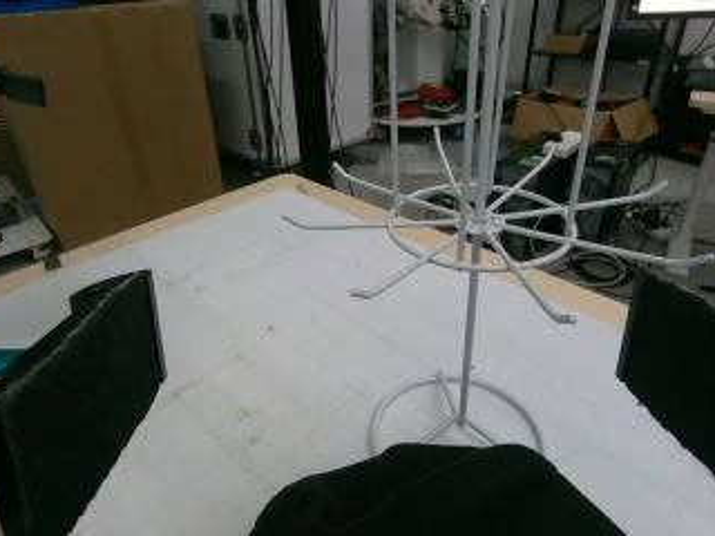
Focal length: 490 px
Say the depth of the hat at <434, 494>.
0.24 m

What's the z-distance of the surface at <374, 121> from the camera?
2.91 m

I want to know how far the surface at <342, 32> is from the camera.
2.47 m

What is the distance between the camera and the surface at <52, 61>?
1.57 m

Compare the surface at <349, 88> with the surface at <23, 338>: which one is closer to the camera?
The surface at <23, 338>

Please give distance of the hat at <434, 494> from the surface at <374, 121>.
2.85 m

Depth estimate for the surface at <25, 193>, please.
2.28 m

